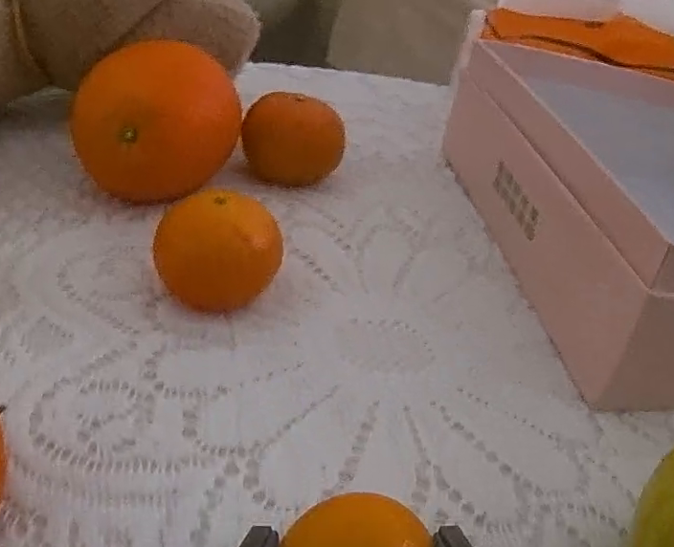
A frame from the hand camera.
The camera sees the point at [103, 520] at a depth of 0.164 m.
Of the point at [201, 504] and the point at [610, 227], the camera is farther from the point at [610, 227].
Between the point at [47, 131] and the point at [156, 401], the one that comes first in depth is the point at [156, 401].
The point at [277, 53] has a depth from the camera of 1.519 m.
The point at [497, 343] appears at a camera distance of 0.252 m.
